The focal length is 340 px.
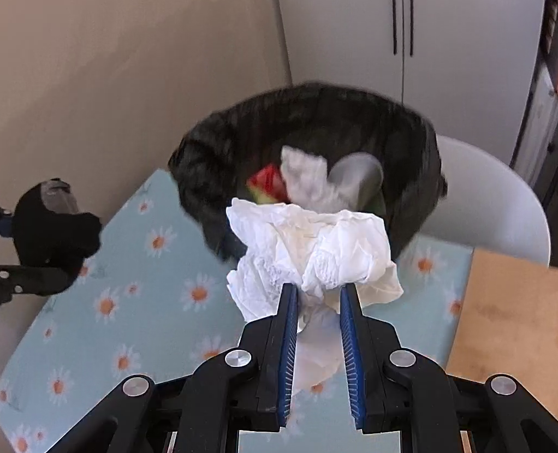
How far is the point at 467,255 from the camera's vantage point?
1.282 ft

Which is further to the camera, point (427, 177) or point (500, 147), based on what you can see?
point (500, 147)

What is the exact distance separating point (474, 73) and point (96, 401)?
136.5 centimetres

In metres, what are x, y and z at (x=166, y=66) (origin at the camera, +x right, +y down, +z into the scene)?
(-0.248, -0.337, 0.634)

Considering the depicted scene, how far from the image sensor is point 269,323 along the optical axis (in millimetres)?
97

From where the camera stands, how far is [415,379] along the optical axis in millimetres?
65

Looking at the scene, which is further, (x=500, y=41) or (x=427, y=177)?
(x=500, y=41)

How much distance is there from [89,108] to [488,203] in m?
0.680

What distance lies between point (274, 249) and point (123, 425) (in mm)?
92

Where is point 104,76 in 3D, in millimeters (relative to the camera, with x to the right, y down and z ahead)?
(-329, -269, 515)

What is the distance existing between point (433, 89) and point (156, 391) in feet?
4.333

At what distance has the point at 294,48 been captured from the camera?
4.127ft

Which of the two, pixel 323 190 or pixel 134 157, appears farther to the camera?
pixel 134 157

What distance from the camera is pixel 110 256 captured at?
520mm

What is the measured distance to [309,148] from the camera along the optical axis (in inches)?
17.29

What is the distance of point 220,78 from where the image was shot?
31.14 inches

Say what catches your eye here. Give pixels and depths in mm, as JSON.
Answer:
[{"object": "bin", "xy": [199, 176], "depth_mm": 301}, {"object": "light blue daisy cloth", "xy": [150, 285], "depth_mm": 466}, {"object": "wooden cutting board", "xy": [532, 318], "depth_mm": 296}, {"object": "white chair", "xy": [494, 192], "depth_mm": 408}, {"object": "crumpled white tissue", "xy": [314, 247], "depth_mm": 134}]

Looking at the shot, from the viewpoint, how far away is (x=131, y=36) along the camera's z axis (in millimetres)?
533
